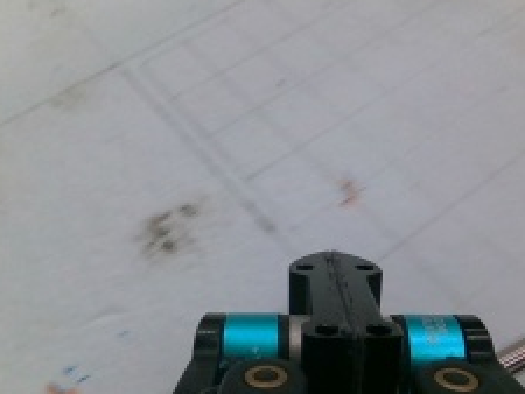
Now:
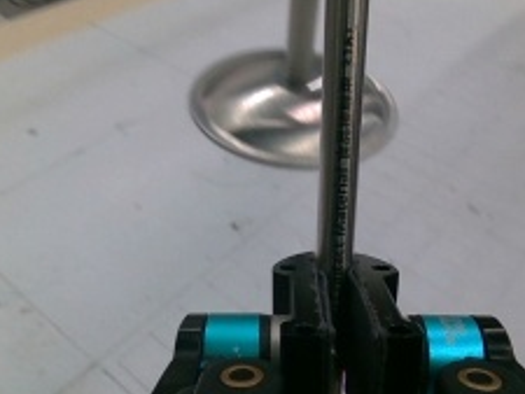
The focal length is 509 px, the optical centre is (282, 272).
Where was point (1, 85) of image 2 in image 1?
out of view
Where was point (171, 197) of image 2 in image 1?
out of view
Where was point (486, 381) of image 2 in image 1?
on the gripper
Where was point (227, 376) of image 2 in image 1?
on the gripper
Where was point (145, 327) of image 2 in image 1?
[181, 36]
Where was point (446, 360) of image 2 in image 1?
on the gripper
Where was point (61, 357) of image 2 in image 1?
[83, 56]
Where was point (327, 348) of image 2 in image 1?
on the gripper
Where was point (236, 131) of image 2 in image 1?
out of view
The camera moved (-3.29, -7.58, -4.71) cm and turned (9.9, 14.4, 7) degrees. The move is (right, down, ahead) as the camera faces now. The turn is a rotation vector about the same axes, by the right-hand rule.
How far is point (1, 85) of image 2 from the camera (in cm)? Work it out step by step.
Same point in image 1: out of view, so can't triangulate
Depth by eye ≈ 35.6 cm
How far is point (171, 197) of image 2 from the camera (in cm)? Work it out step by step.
Same point in image 1: out of view, so can't triangulate
Depth by eye ≈ 29.6 cm
